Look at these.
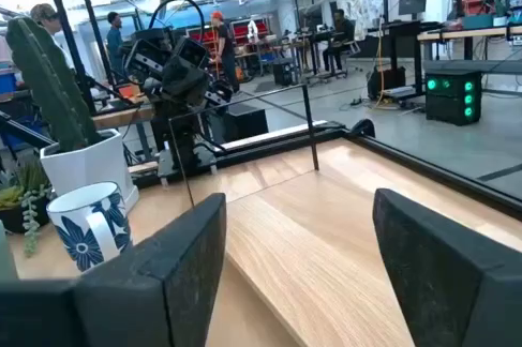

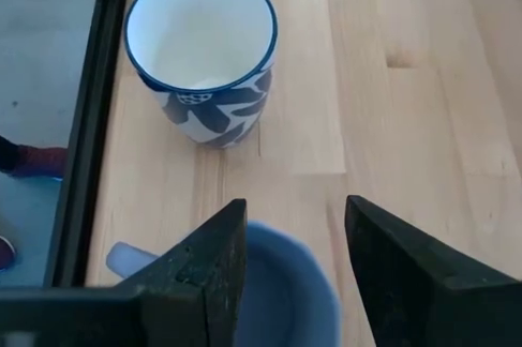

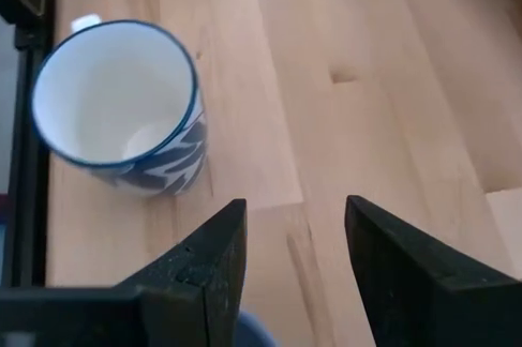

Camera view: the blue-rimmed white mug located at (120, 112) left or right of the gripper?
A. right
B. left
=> B.
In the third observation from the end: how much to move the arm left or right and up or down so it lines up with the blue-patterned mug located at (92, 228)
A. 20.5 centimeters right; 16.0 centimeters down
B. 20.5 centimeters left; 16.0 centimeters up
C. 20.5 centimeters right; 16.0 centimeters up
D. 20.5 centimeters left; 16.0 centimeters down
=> D.
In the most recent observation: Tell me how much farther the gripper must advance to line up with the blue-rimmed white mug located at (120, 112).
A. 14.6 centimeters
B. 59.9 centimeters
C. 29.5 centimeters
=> A.
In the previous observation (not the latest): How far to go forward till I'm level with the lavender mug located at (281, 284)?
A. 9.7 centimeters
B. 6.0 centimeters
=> A.
